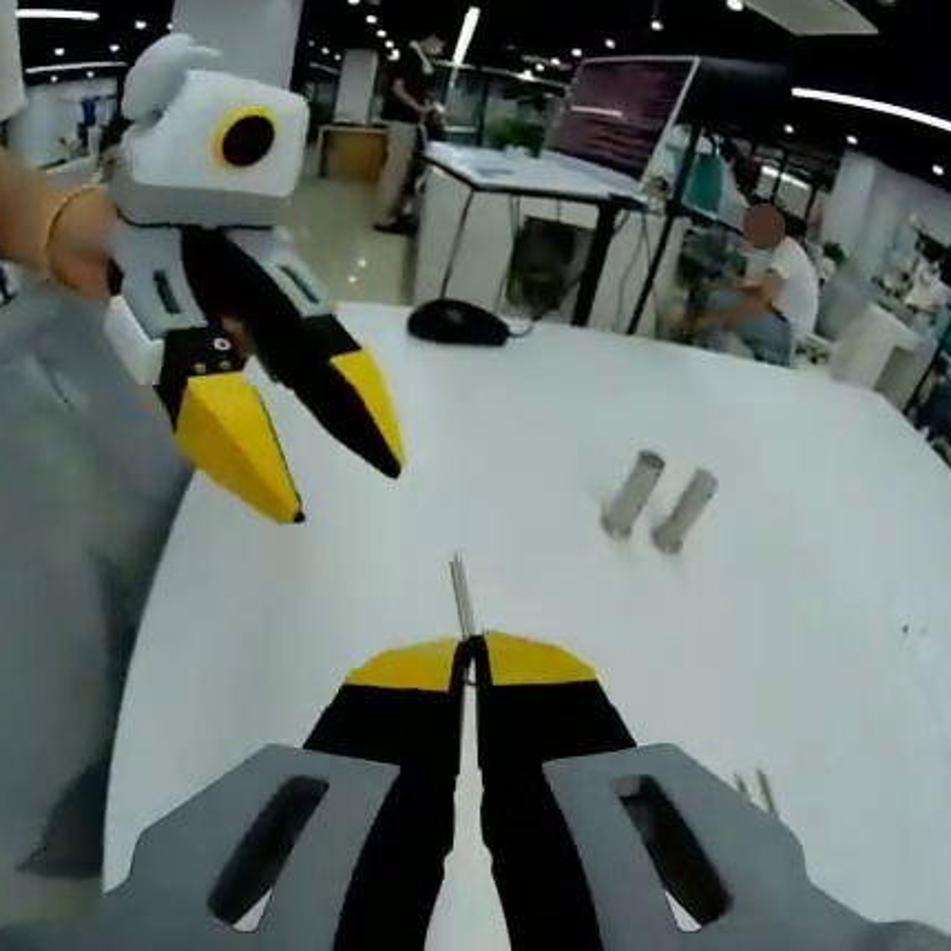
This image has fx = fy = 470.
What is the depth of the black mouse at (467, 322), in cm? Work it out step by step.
True size ≈ 10.3 cm
Edge pixels: (410, 319), (505, 324)
Size in pixels = √((505 - 410)² + (324 - 319)²) = 95 px
Depth = focal length × true size / size in pixels = 470 × 10.3 / 95 = 51.0 cm
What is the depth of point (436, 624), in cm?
23.7
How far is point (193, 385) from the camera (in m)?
0.115
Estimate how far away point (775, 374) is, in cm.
61.8
